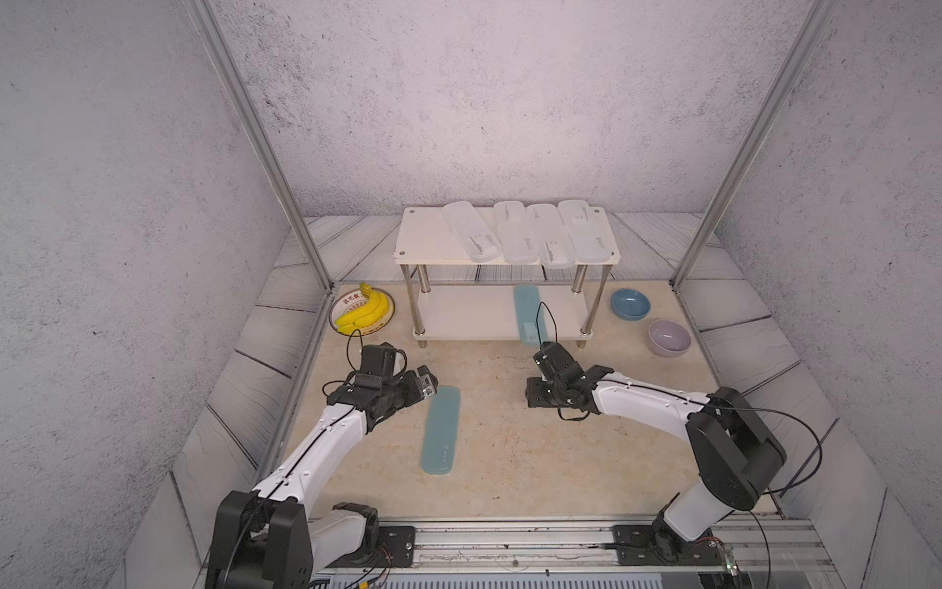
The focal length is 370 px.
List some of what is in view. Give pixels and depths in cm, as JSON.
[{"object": "aluminium base rail", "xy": [450, 548], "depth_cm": 75.9}]
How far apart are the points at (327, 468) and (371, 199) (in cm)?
76.6
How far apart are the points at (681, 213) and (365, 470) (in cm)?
109.7
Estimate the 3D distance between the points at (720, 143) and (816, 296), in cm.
43.3
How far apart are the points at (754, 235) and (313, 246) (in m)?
1.223
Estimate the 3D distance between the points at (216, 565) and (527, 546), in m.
0.561
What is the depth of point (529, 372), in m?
1.020
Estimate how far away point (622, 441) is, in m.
0.895
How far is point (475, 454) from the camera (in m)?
0.875
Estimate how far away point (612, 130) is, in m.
0.904
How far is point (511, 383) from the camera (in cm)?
100.1
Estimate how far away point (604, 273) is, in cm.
84.5
